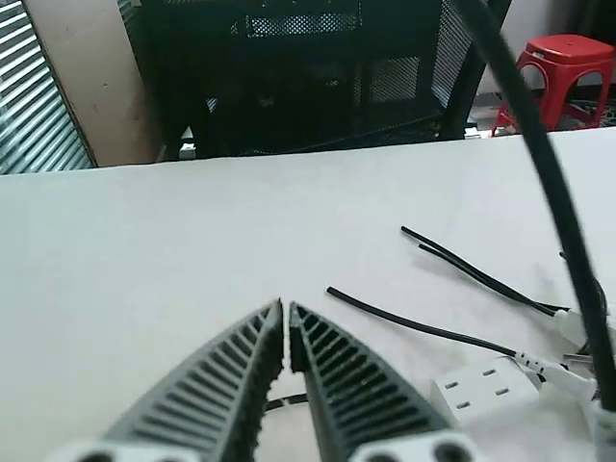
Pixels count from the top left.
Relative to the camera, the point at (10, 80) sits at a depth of 82.5 cm.
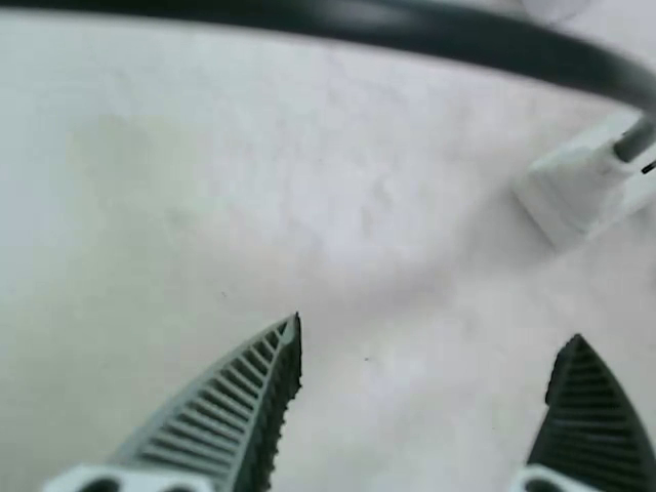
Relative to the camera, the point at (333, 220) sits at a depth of 17.2 cm.
